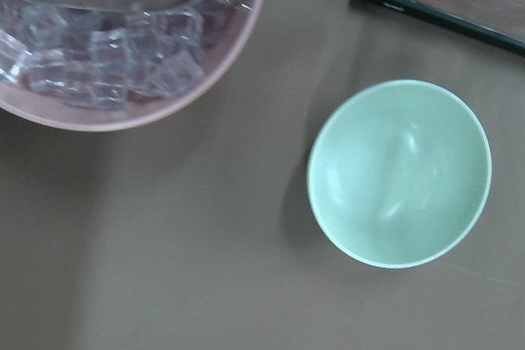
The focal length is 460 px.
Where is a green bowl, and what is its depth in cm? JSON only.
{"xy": [399, 165], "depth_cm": 39.3}
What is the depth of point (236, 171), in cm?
38.3
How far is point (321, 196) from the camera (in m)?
0.370
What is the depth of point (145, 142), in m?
0.371
